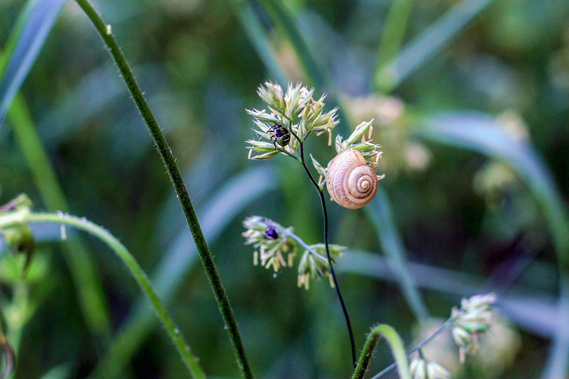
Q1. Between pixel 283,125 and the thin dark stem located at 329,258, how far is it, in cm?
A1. 3.5

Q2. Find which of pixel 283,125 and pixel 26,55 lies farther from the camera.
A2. pixel 26,55

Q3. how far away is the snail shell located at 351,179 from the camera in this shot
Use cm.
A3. 15.3

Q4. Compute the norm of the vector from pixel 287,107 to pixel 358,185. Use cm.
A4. 2.7

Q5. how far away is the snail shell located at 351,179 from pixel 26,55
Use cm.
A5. 9.9

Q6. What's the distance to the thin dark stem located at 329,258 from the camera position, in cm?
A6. 15.0

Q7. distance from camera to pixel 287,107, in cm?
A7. 14.4

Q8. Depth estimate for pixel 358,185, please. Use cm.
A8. 15.1

